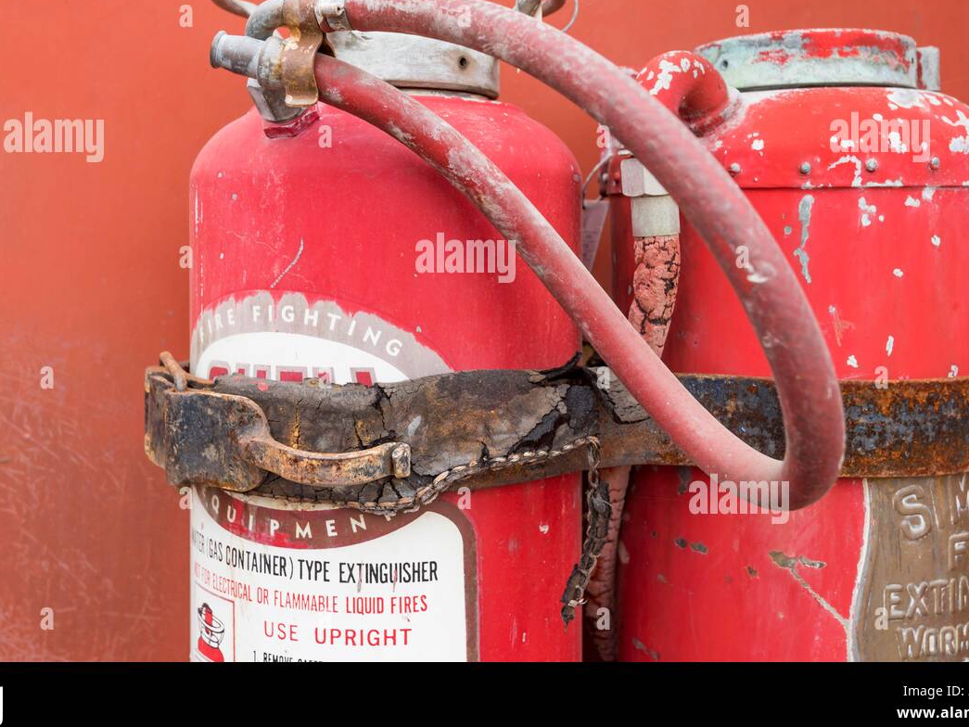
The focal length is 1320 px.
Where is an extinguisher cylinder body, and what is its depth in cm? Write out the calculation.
Pixel: (883, 324)
Edge pixels: (806, 656), (873, 34)
Apparent size = sqrt((873 - 806)^2 + (656 - 34)^2) = 626 px
Actual size ≈ 29.9 cm
Distance = focal length * actual size / apparent size = 1320 * 29.9 / 626 = 63.0 cm
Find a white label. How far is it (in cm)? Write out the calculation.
Pixel: (324, 546)
Edge pixels: (269, 296), (352, 658)
Apparent size = sqrt((352 - 269)^2 + (658 - 296)^2) = 371 px
Actual size ≈ 16.4 cm
Distance = focal length * actual size / apparent size = 1320 * 16.4 / 371 = 58.4 cm
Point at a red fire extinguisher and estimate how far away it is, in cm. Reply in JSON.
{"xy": [427, 306], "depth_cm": 58.0}
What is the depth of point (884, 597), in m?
0.62
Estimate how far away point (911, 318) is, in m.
0.62
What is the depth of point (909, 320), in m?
0.62
